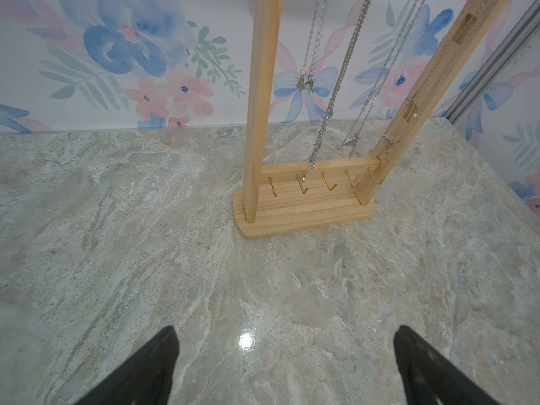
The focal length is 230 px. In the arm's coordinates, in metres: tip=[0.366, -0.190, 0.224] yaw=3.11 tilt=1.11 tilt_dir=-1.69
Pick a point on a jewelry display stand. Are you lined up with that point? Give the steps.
Jewelry display stand: pixel (289, 198)
Spot straight below the gripper: (253, 366)
Gap right in the picture ≈ 0.039 m
Gap up in the picture ≈ 0.221 m
Picture right, in the arm's axes = (cos(yaw), sin(yaw)) = (cos(3.11), sin(3.11)) = (-1.000, 0.032)
Picture up, in the arm's axes = (-sin(yaw), cos(yaw)) = (-0.032, -1.000)
Move = gap right · picture right + gap up · picture up = 0.039 · (-1.000, 0.032) + 0.221 · (-0.032, -1.000) = (-0.046, -0.220) m
New position = tip + move = (0.366, -0.190) + (-0.046, -0.220) = (0.320, -0.410) m
Length of the move = √((-0.046)² + (-0.220)²) = 0.225 m
Lined up (within 0.02 m)? 0.225 ≥ 0.02, so no
